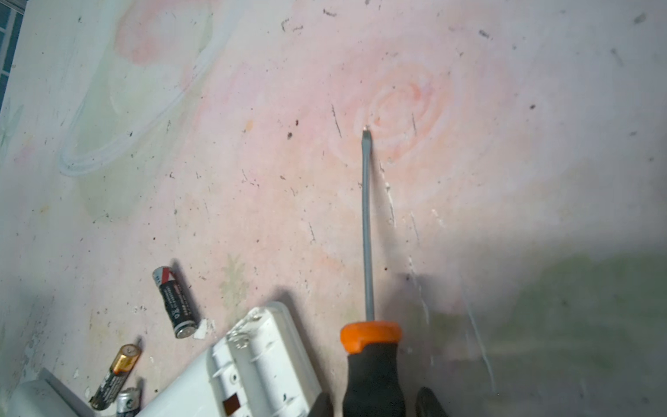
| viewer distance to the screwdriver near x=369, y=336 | 8.7 centimetres |
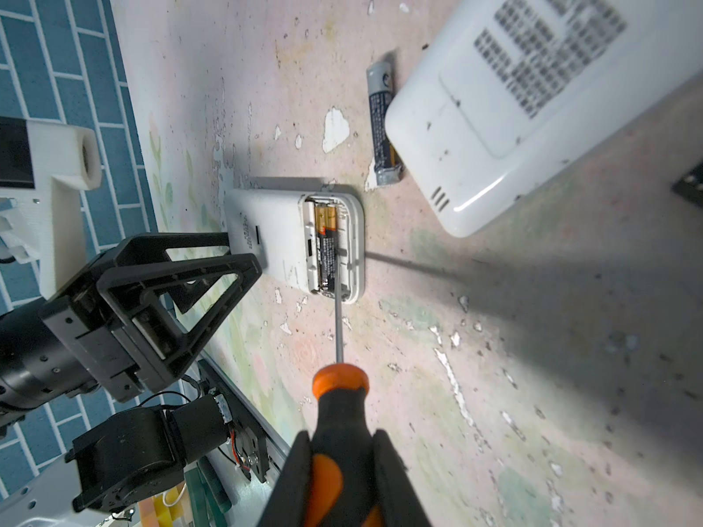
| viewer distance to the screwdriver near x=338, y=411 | 8.7 centimetres |
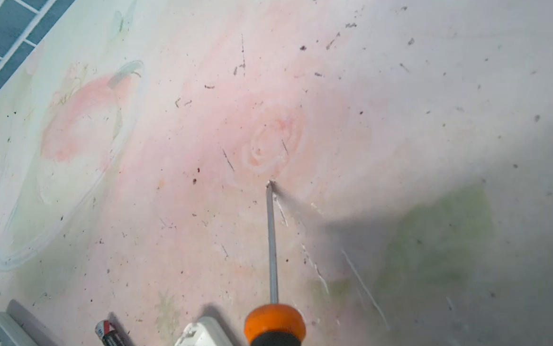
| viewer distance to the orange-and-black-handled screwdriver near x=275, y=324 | 9.3 centimetres |
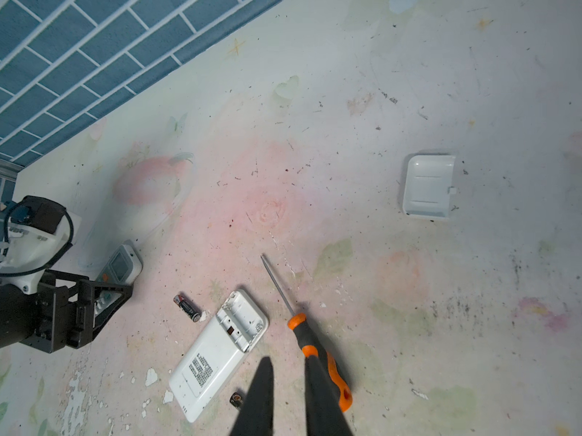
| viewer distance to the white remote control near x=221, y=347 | 24.8 centimetres |
